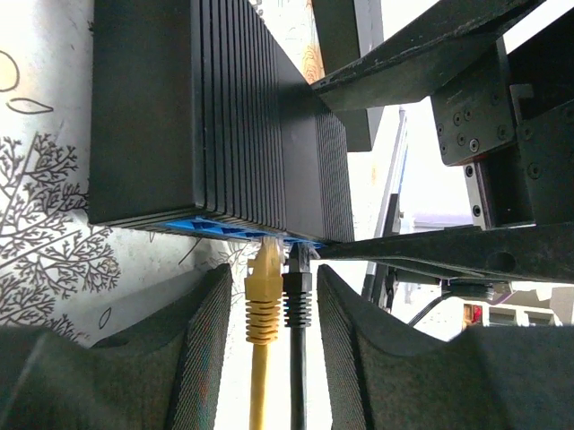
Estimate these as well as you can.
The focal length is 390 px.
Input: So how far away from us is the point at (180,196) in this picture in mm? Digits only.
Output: 77
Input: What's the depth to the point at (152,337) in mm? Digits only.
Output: 75
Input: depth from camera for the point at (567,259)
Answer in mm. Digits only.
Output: 118
